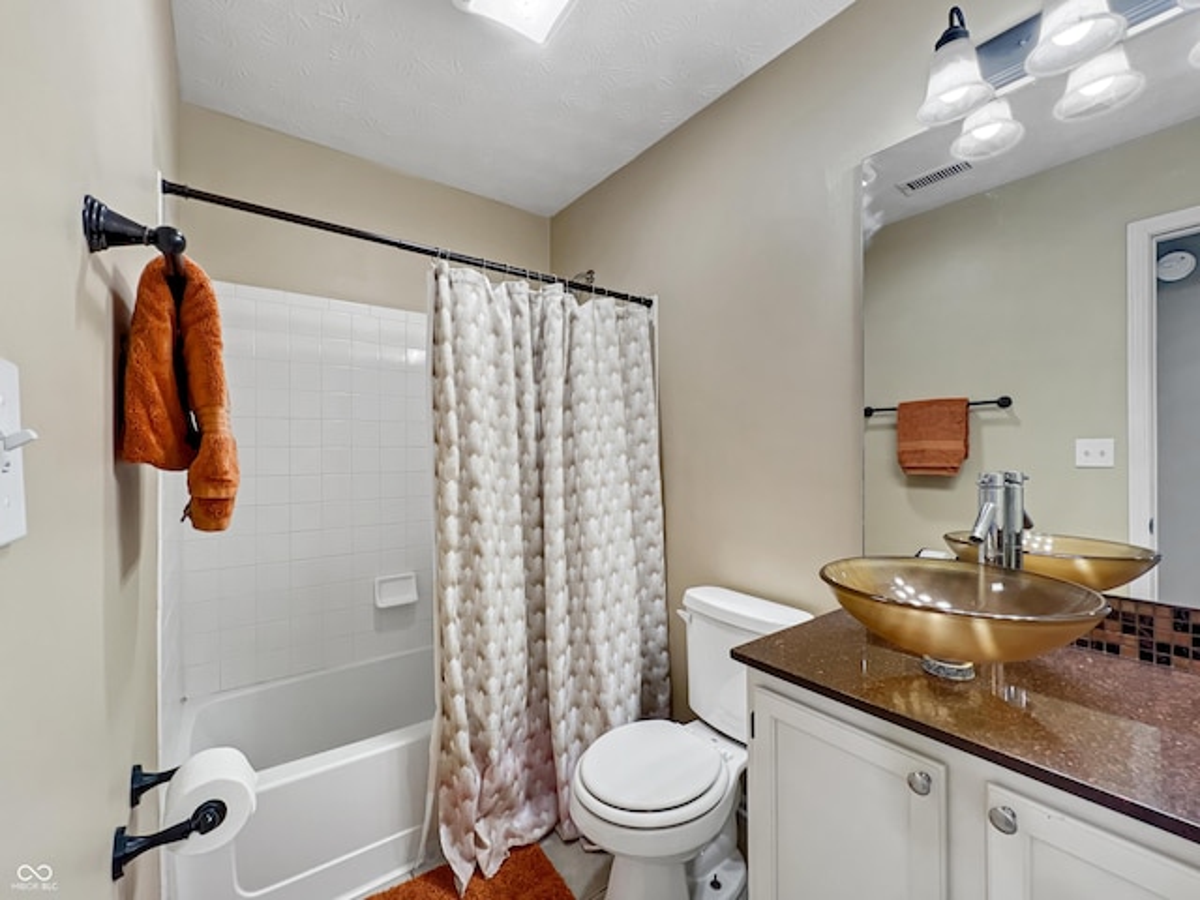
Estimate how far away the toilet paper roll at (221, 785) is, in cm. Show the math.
Edges: (209, 748), (209, 852)
Physical span ≈ 16.0 cm
Apparent span = 852 - 748 = 104 px
Focal length ≈ 520 px
Distance = focal length * physical span / apparent span = 520 * 16.0 / 104 = 80.0 cm
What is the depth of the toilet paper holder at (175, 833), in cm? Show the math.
Edges: (111, 879), (223, 802)
Physical span ≈ 18.8 cm
Apparent span = sqrt((223 - 111)^2 + (879 - 802)^2) = 136 px
Distance = focal length * physical span / apparent span = 520 * 18.8 / 136 = 71.9 cm
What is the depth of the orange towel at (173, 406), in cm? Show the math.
Edges: (190, 258), (190, 523)
Physical span ≈ 37.0 cm
Apparent span = 523 - 258 = 265 px
Distance = focal length * physical span / apparent span = 520 * 37.0 / 265 = 72.6 cm
